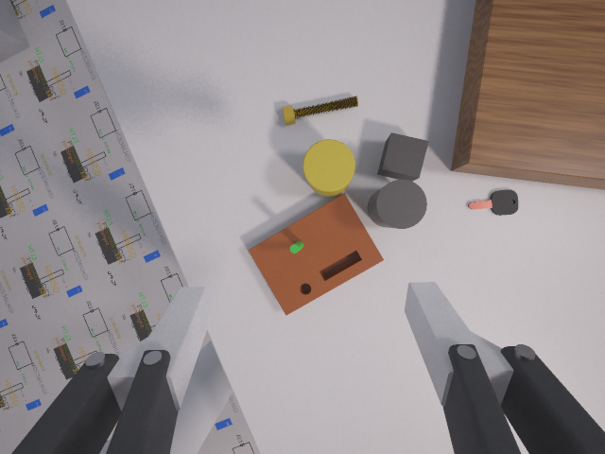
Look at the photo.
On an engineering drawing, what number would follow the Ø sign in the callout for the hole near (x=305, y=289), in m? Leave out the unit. 0.010
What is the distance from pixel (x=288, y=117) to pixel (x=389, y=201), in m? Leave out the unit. 0.122
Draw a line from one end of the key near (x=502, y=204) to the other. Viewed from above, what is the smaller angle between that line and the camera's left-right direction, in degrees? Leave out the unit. 5
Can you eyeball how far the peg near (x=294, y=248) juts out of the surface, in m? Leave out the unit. 0.046
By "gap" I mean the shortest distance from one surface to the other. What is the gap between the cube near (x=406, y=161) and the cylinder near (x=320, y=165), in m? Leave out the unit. 0.024
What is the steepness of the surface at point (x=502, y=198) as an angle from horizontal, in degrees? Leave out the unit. 0
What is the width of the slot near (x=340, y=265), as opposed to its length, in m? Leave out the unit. 0.010
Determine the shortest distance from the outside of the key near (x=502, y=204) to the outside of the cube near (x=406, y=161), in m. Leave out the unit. 0.054
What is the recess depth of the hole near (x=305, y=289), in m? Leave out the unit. 0.013
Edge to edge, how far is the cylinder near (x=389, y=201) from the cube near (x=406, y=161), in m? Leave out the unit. 0.009
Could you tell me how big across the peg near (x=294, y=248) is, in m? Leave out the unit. 0.007
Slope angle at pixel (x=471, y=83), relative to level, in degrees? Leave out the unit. 90
